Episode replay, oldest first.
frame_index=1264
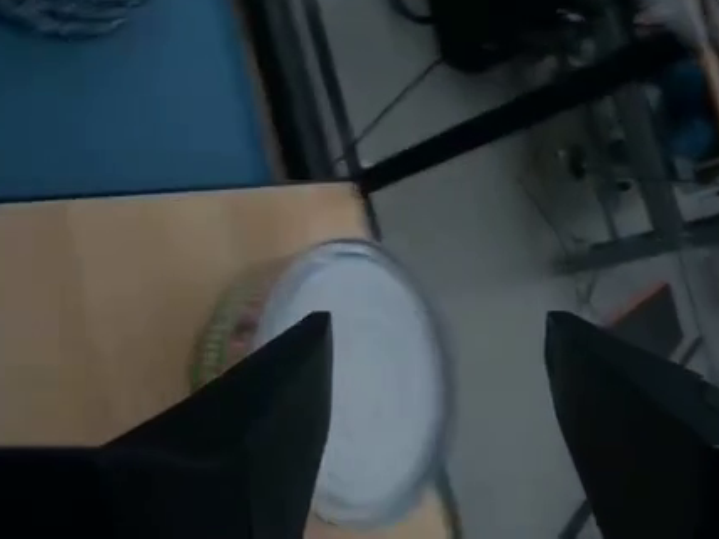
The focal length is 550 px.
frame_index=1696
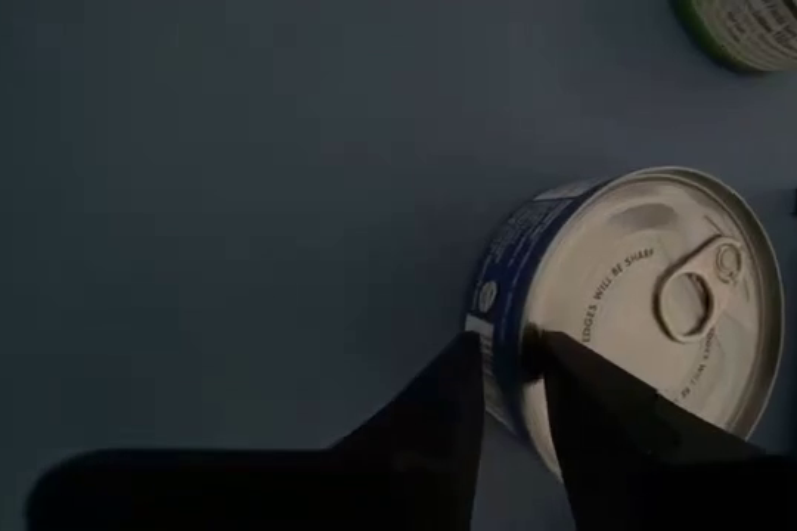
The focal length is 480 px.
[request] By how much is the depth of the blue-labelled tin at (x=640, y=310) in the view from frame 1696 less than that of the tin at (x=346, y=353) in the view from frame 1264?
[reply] 4.4 cm.
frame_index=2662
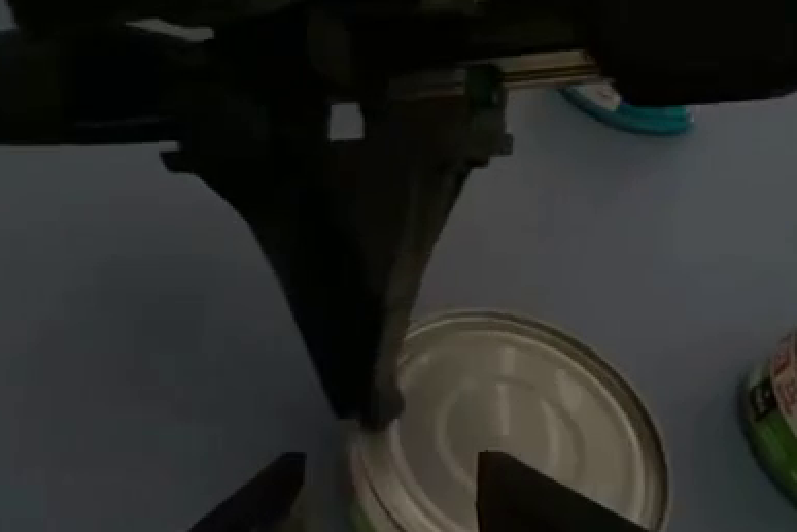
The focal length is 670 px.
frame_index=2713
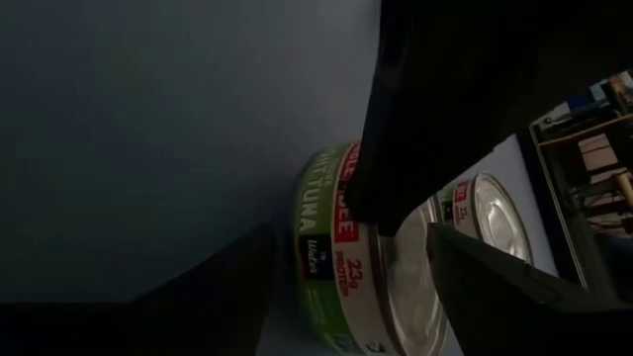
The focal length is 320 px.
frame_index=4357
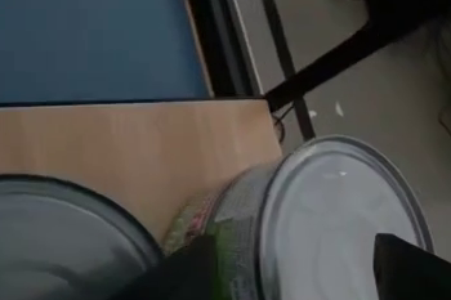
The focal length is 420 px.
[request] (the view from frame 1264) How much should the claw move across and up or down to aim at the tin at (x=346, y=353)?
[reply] 2.2 cm to the left / 3.1 cm down.
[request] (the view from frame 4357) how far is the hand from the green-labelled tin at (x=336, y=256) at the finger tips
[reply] 2.1 cm.
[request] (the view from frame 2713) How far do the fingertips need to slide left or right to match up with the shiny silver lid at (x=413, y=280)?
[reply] 2.1 cm to the right.
